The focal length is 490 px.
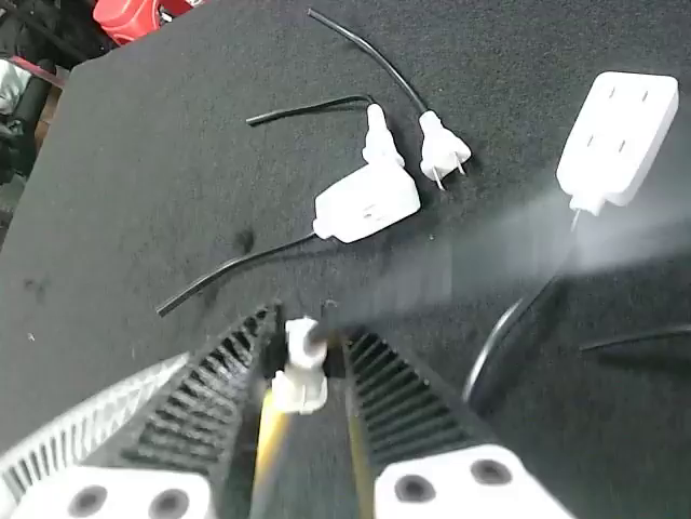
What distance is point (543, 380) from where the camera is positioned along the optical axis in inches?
7.62

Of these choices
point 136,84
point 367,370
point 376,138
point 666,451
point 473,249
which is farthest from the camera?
point 136,84

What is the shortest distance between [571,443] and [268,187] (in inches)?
9.29

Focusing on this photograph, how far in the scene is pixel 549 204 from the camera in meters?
0.216

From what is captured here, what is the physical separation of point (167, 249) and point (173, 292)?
42mm

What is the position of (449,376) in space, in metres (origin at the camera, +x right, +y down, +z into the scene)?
(0.049, 0.055, 0.217)

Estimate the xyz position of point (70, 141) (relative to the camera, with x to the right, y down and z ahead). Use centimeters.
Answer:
(-32.7, -13.5, 60.0)

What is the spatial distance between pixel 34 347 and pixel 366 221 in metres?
0.392

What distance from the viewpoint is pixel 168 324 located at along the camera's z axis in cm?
35.5

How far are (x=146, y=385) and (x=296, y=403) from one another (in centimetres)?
6.2

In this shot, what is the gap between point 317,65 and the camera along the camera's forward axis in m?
0.351

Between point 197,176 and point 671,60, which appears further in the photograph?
point 197,176

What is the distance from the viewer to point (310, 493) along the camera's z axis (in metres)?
0.239

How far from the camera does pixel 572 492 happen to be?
175 millimetres

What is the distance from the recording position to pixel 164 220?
16.02 inches

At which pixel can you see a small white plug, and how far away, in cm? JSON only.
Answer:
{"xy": [301, 361], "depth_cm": 12.4}

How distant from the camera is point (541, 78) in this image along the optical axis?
0.239 metres

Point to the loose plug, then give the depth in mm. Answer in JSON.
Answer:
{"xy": [444, 145], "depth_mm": 245}

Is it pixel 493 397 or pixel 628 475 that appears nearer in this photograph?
pixel 628 475
